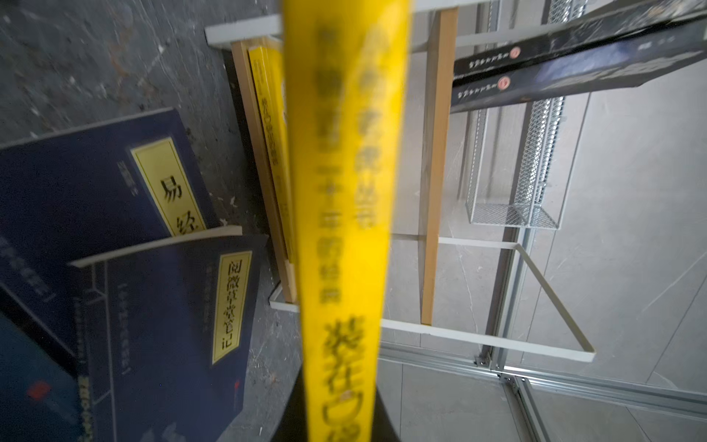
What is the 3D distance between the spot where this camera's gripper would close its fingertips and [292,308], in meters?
0.243

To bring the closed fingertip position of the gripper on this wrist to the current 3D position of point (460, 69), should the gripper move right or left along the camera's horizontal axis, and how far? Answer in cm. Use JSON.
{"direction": "right", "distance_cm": 9.7}

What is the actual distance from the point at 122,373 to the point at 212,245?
8.4cm

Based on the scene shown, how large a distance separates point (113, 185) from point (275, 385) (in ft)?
1.071

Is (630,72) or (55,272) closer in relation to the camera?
(55,272)

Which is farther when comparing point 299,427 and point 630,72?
point 630,72

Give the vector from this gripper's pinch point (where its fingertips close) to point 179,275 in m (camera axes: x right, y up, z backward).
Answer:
(-0.106, 0.016, -0.074)

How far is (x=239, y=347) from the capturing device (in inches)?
9.47

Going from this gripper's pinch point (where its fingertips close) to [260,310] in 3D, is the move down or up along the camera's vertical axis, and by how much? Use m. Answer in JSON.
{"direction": "down", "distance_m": 0.056}

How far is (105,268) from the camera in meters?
0.124

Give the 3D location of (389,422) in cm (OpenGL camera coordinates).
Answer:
(1.3, -4.6, -6.1)

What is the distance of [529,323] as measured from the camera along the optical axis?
1.978ft

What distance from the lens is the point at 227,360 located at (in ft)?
0.752

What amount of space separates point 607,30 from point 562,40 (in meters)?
0.024

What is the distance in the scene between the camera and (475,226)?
55.6 centimetres

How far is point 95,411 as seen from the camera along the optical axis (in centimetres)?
12.5

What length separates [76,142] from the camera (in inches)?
5.10

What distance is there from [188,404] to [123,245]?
0.124 meters

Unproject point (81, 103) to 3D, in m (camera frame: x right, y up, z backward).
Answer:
(-0.143, 0.062, -0.139)

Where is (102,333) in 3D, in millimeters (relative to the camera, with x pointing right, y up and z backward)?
(-119, -53, -125)

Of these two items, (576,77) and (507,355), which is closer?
(576,77)

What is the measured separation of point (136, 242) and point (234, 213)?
4.18 inches

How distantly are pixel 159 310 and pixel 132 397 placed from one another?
4.5 centimetres

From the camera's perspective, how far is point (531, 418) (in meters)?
0.548

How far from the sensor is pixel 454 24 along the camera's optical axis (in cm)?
17.2

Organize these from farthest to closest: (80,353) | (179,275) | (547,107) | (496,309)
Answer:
(496,309)
(547,107)
(179,275)
(80,353)

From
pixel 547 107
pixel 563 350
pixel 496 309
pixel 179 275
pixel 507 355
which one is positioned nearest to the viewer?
pixel 179 275
